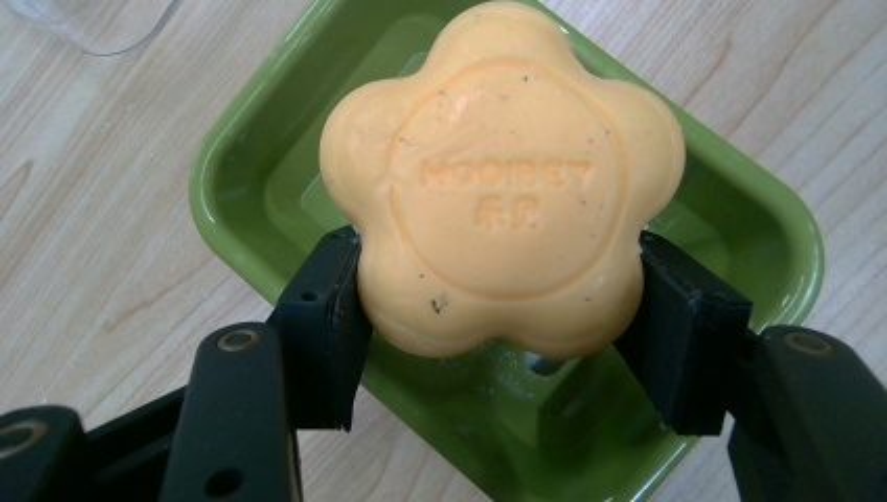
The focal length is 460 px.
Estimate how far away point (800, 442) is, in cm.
5.2
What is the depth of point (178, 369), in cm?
14.3
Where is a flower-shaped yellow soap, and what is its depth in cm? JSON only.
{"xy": [503, 160], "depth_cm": 6.3}
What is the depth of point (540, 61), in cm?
6.5
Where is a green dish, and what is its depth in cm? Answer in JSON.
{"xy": [559, 436], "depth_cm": 11.3}
